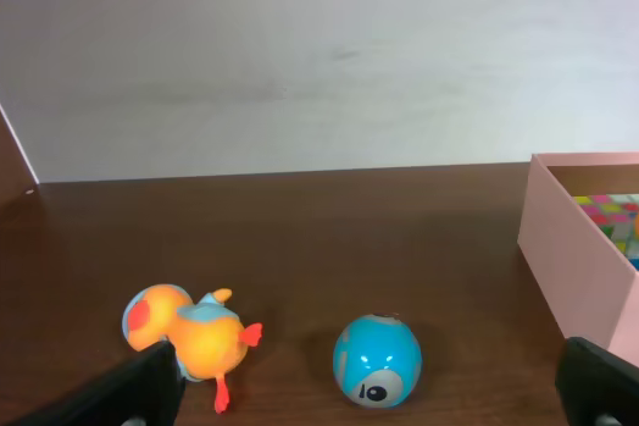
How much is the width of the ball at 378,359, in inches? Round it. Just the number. 2
